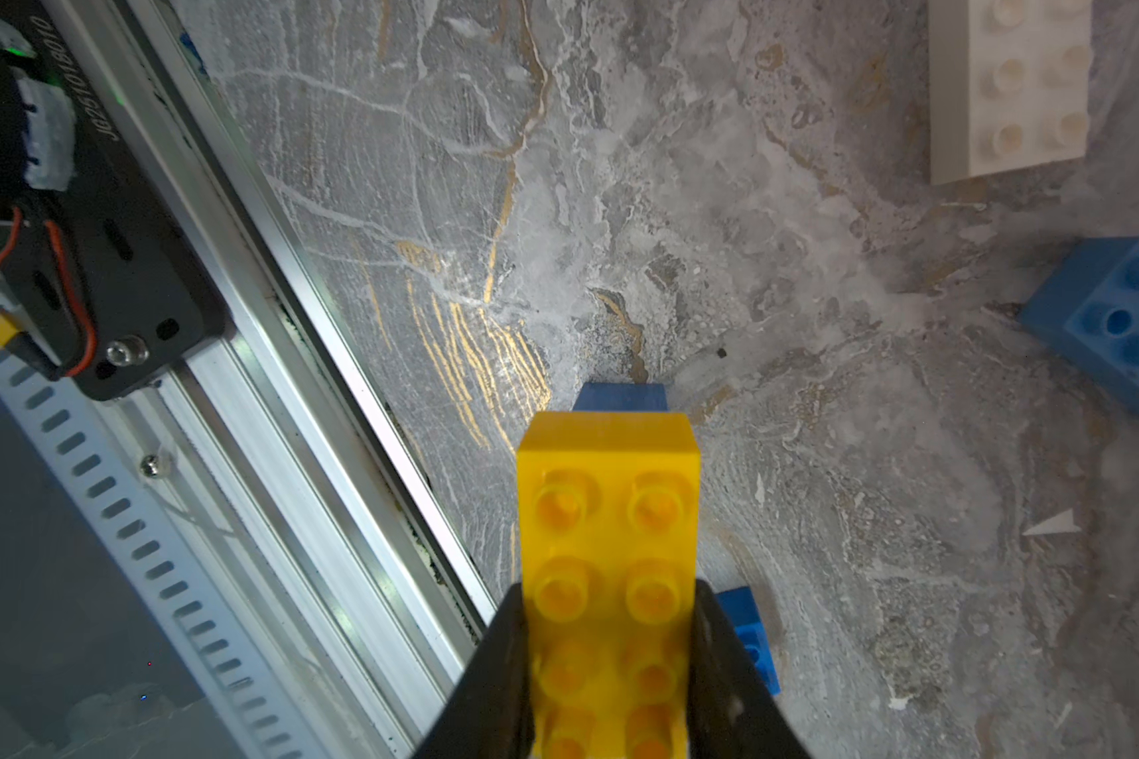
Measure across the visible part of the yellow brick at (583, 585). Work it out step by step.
Physical size ≈ 2.9 cm
Edge pixels: (523, 585), (693, 585)
Size in the image = 693 - 523 = 170 px
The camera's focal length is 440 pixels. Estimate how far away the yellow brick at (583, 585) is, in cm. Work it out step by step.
Depth = focal length × physical size / size in the image = 440 × 2.9 / 170 = 7.5 cm
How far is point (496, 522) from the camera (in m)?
0.190
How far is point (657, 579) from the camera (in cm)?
7.4
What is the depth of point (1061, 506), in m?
0.172
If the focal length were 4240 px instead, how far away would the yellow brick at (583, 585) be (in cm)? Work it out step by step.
Depth = focal length × physical size / size in the image = 4240 × 2.9 / 170 = 72.3 cm
